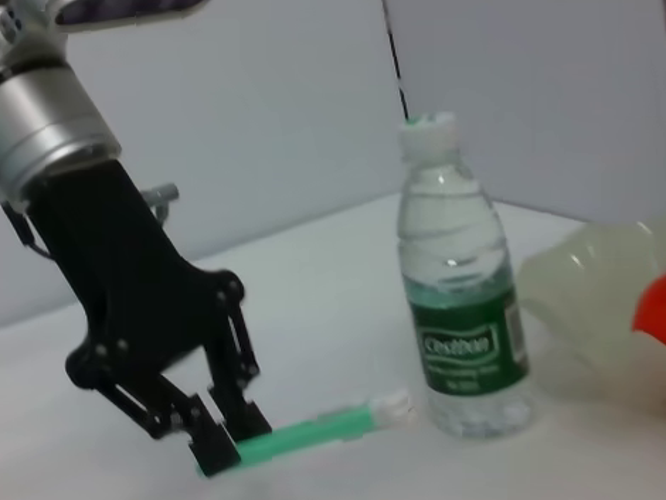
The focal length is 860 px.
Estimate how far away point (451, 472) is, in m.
0.456
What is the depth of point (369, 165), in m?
1.008
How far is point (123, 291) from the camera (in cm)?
37.2
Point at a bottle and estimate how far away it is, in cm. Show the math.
Location: (452, 250)
Endpoints: (428, 115), (488, 437)
Size in pixels = sqrt((488 - 428)**2 + (437 - 115)**2) = 328 px
Real size ~ 18.0 cm
Distance from the camera = focal length * real size / size in pixels = 860 * 18.0 / 328 = 47.2 cm
